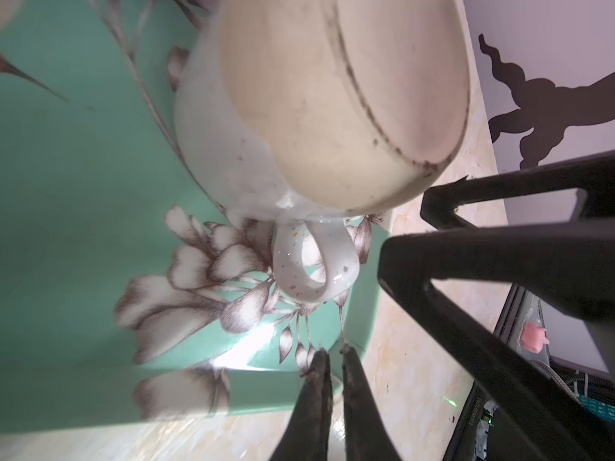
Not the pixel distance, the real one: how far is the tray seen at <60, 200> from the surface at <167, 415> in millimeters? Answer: 84
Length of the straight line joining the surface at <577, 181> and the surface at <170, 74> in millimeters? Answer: 175
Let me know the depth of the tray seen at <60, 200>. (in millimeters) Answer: 101
